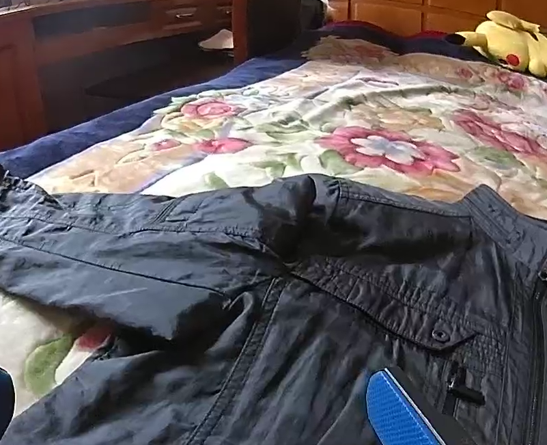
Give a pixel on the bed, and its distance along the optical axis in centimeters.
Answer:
(432, 139), 63.5 centimeters

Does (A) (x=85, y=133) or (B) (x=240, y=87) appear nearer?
(A) (x=85, y=133)

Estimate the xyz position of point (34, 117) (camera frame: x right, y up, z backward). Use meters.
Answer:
(-0.642, 0.303, -1.000)

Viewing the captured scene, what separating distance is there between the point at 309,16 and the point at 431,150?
1.18 metres

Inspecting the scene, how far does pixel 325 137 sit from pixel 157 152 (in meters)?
0.24

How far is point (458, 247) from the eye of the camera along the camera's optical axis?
0.35 m

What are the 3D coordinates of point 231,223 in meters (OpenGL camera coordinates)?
(-0.030, -0.001, -0.306)

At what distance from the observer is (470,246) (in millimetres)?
351

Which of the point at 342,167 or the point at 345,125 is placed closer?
the point at 342,167

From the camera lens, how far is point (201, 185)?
445mm

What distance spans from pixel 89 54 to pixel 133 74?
0.18 metres

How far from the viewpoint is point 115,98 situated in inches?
45.87

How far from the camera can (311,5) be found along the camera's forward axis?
1542mm

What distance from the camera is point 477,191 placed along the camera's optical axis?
1.387ft

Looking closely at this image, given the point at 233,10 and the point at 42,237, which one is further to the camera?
the point at 233,10

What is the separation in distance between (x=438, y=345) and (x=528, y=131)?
0.76 m

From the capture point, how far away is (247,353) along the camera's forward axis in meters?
0.23

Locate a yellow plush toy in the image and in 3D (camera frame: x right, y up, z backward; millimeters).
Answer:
[521, 47], at (872, 589, -1163)

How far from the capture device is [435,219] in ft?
1.21
